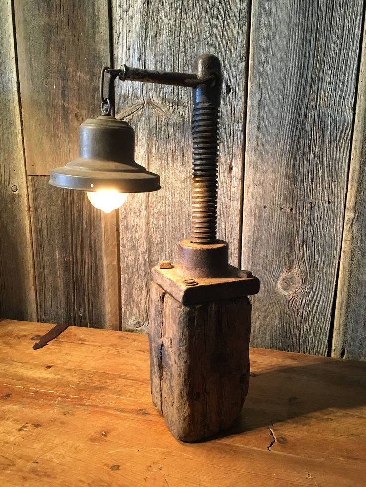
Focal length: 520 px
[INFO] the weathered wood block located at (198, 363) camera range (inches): 35
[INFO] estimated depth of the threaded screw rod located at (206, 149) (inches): 35
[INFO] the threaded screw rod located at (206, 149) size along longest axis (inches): 13
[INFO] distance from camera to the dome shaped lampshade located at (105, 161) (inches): 32
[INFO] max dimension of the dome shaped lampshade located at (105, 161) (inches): 7
